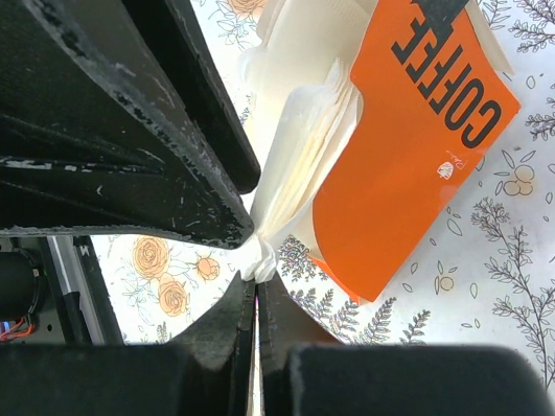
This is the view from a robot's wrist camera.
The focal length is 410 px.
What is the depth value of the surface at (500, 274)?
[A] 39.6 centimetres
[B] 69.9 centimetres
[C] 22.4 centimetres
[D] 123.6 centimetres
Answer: C
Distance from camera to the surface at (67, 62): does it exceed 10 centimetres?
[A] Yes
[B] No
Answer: B
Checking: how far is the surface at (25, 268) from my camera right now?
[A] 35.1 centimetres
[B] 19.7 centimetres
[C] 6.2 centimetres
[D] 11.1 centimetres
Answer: A
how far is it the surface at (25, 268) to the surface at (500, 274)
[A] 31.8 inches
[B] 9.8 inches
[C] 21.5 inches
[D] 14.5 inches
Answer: D
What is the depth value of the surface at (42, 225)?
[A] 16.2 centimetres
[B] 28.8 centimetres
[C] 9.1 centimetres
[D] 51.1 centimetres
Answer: C
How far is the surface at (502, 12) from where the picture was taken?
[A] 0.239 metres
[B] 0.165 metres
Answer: A
